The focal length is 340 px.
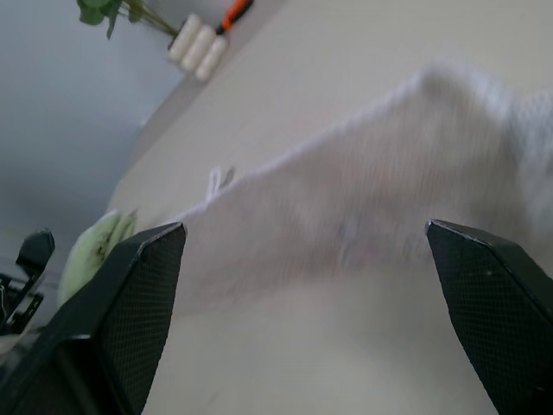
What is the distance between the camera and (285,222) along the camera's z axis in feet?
0.762

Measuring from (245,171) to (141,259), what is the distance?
0.830 ft

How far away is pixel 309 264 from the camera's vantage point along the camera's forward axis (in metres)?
0.205

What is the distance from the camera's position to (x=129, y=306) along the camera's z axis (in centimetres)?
6.4

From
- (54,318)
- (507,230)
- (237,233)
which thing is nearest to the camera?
(54,318)

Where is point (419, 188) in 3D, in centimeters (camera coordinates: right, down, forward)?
(7.1, -0.9, 16.4)

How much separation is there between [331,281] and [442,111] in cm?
10.6

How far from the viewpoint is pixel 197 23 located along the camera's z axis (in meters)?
0.590

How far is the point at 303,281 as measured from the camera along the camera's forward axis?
0.205 m

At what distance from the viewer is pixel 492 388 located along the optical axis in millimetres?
71

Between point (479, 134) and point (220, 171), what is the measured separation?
26.2 cm

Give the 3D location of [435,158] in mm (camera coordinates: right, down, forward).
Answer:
(78, -23, 163)

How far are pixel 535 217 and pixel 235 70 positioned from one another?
0.452m

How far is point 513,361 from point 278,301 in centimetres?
15.9

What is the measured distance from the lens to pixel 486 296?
0.072 meters

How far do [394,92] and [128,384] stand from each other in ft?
0.660

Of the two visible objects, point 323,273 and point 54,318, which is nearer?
point 54,318

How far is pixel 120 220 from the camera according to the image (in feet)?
1.838

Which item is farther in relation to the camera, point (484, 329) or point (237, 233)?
point (237, 233)

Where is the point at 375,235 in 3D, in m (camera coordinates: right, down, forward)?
(0.053, 0.015, 0.175)

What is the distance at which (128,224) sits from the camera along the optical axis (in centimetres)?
56.4

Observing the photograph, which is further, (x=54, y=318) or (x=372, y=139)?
(x=372, y=139)

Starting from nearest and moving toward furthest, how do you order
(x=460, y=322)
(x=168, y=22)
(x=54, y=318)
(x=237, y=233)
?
(x=54, y=318) < (x=460, y=322) < (x=237, y=233) < (x=168, y=22)
